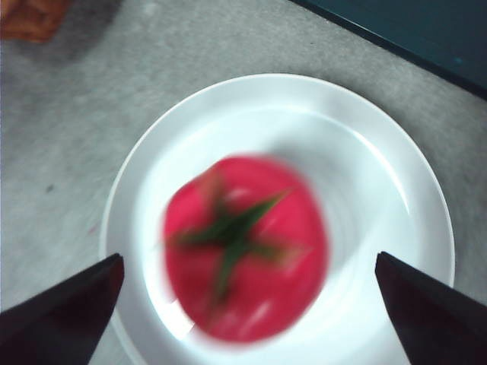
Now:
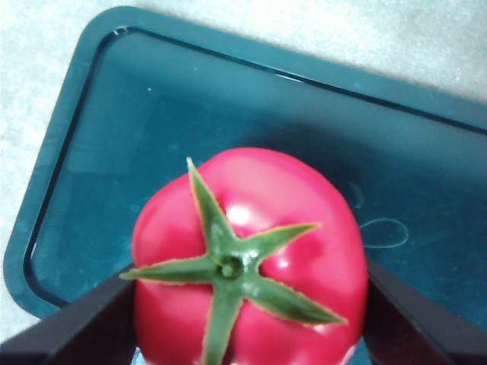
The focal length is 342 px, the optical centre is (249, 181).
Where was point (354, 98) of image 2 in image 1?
out of view
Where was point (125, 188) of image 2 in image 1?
out of view
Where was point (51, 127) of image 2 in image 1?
out of view
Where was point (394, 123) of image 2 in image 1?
out of view
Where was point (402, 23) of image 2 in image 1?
out of view
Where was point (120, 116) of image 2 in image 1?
out of view
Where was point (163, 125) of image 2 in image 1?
out of view
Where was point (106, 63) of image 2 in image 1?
out of view
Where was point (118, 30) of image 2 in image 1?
out of view
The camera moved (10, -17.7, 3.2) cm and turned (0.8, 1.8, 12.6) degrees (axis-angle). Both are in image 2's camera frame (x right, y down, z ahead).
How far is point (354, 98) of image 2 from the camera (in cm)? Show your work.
Match in image 1: out of view, so can't triangulate
Estimated depth ≈ 14.9 cm
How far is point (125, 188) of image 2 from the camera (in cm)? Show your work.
Match in image 1: out of view, so can't triangulate
Estimated depth ≈ 16.9 cm
